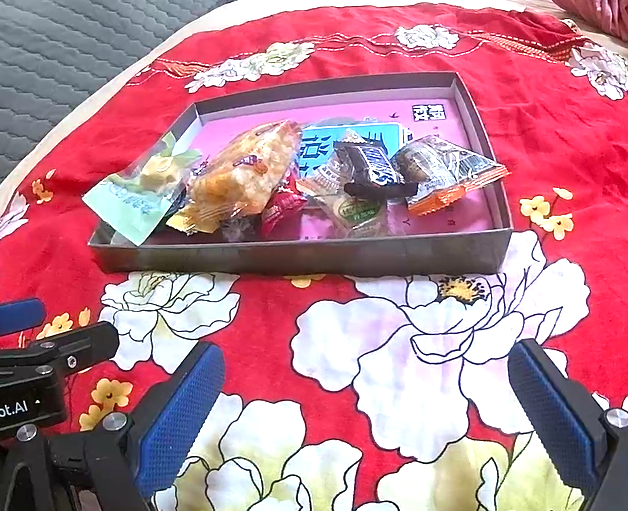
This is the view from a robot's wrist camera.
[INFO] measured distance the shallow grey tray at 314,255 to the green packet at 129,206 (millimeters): 150
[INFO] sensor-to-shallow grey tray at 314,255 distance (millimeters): 204
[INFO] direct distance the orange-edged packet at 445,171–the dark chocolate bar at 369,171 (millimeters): 47
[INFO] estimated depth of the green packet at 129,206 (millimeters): 245
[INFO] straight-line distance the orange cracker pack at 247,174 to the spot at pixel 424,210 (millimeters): 105
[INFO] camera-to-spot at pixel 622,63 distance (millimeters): 303
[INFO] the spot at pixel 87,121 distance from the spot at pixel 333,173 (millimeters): 520
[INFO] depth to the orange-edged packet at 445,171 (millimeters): 201
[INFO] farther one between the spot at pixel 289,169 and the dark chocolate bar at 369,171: spot at pixel 289,169
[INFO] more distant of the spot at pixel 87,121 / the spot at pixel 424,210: spot at pixel 87,121
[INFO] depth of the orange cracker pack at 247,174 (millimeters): 206
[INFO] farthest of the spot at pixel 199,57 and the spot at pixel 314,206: spot at pixel 199,57
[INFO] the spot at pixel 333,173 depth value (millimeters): 245
